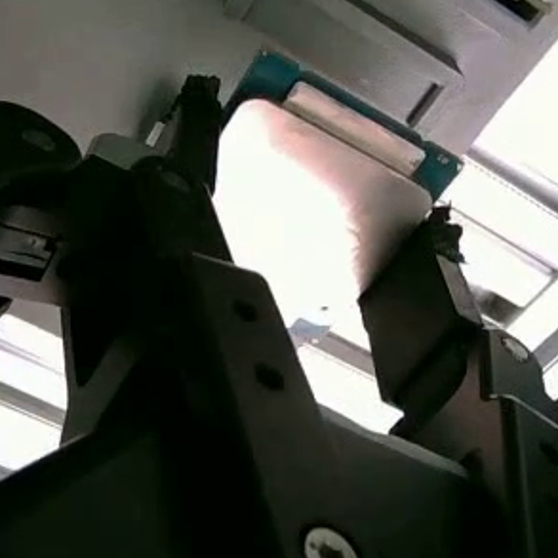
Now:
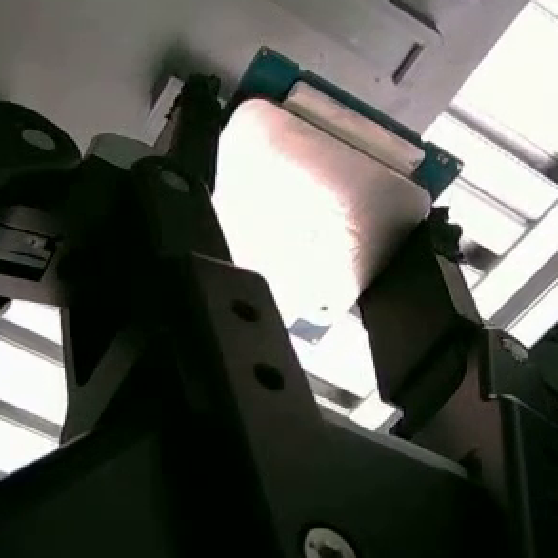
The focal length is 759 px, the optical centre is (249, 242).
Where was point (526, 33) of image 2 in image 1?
[556, 70]
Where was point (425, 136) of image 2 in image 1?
hidden
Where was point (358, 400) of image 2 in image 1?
hidden
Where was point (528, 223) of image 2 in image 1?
[553, 273]
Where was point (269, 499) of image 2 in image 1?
on the gripper
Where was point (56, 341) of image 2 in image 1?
[36, 395]
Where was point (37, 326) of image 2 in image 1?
[15, 380]
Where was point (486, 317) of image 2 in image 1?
hidden
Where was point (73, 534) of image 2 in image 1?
on the gripper
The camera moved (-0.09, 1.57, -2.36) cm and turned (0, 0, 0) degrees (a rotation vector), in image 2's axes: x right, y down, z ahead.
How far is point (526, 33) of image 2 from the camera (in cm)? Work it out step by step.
In image 1: (556, 70)
Lens distortion: small
Without the rotation = (556, 70) rotated by (0, 0, 0) degrees = (556, 70)
Parallax in y = 70 − 33 = 37 px
Pixels from centre = 70 − 242 = -172 px
Depth = (focal length × move down − pixels from centre × move ahead) / parallax = (759 × 1.57 − (-172) × (-2.36)) / 37 = (1191.63 − 405.92) / 37 = 785.71 / 37 = 21.2 cm
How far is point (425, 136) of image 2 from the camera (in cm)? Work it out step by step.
In image 1: hidden, so can't triangulate
Estimated depth ≈ 23.8 cm
